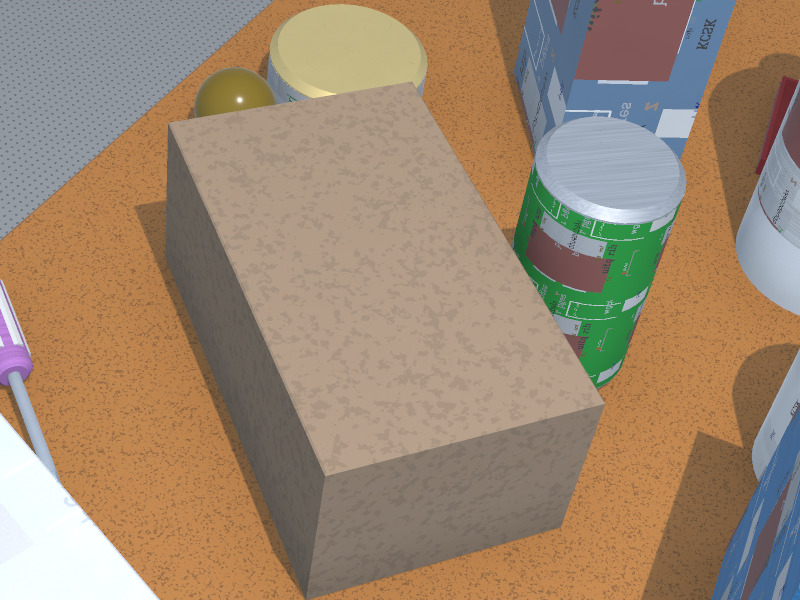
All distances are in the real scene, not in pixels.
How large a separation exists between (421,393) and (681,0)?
256 mm

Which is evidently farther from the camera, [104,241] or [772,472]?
[104,241]

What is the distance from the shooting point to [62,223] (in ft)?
2.515

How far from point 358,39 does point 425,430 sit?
0.309m

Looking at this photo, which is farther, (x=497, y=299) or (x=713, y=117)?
(x=713, y=117)

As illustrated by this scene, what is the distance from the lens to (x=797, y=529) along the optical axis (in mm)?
479

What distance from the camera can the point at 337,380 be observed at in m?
0.606

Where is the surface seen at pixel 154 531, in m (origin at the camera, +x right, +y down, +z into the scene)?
(-0.103, 0.098, 0.655)

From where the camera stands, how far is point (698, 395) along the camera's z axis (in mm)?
744

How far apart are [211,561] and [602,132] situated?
0.248m

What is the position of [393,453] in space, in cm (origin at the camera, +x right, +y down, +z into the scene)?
(-0.2, 5.8, 58.6)

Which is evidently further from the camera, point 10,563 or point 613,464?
point 613,464

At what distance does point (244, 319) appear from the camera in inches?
25.18

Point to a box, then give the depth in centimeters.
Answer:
(372, 335), 62.4 centimeters

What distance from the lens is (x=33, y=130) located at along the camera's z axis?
194.9cm

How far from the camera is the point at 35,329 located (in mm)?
720

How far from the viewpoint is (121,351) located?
717 millimetres

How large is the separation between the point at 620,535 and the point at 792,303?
0.578ft
